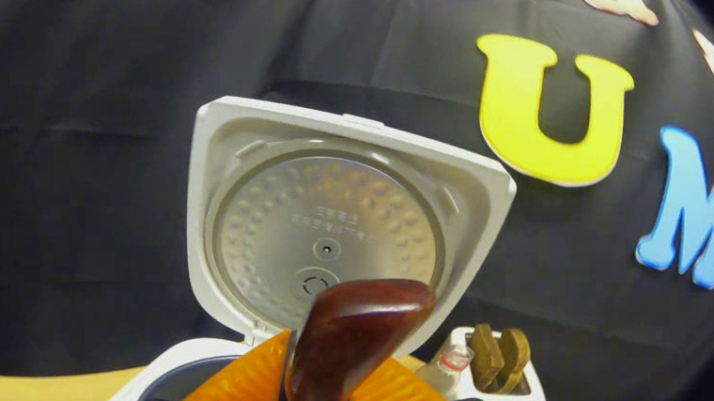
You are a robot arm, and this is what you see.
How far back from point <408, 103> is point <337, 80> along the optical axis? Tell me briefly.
Point <337, 80> sits 11.0 cm further back.

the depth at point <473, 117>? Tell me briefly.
Estimated at 52.2 cm.

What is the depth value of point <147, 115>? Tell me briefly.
About 65.0 cm from the camera.

